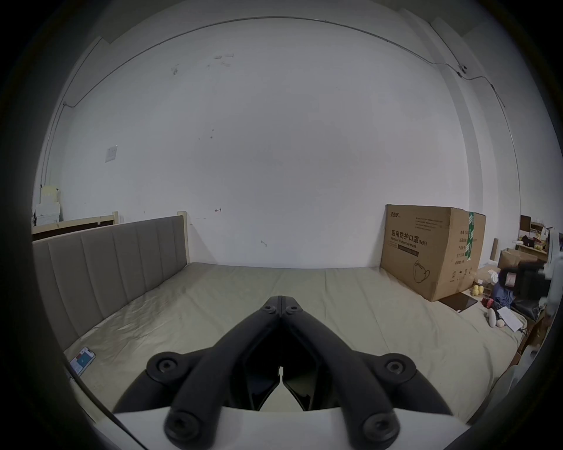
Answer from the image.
Tell me the distance from the camera to point (372, 292). Give it in millimeters. around 762 mm
How far is it from point (194, 301) over to point (391, 262)? Give it in millimeters. around 1258 mm
So how far away from us is point (315, 167) in this picture? Give it in millimeters. around 1090 mm
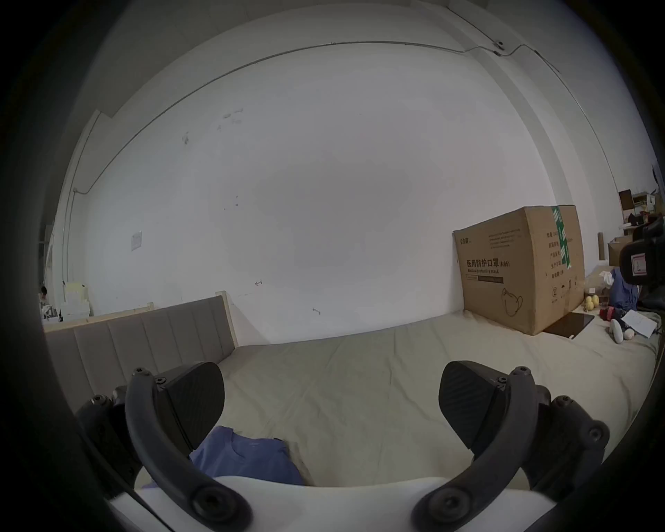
Tell me the distance from the camera to point (449, 299). Give it in millimeters. around 1082 mm
How far is it from point (451, 162) over to point (328, 136)? Give it in millimeters. around 868 mm
So how far away from us is point (328, 136) in this picture? Give it in millimeters. around 1145 mm
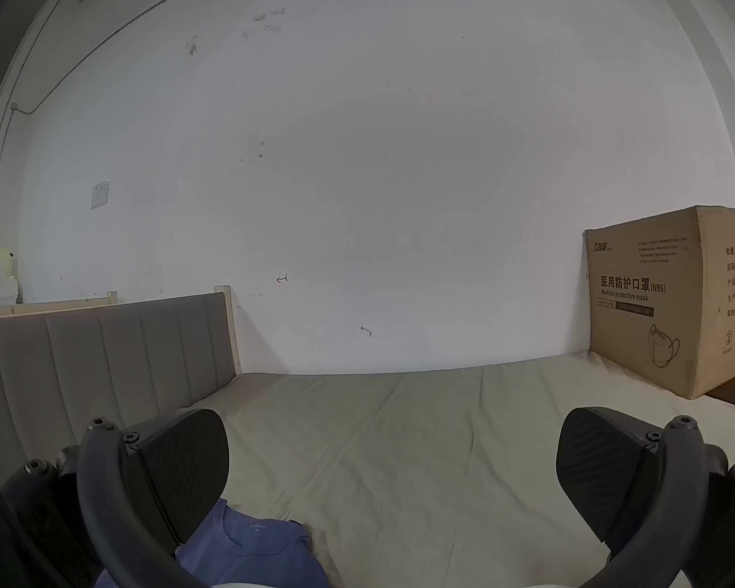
Tell me the distance from the camera to point (450, 294). Give it in millimeters. around 1105 mm
How far is it from point (418, 303) over to point (450, 294)? Give it in millimeters. around 127 mm
So how far away from us is point (418, 303) in this picture? Give it in millimeters. around 1127 mm
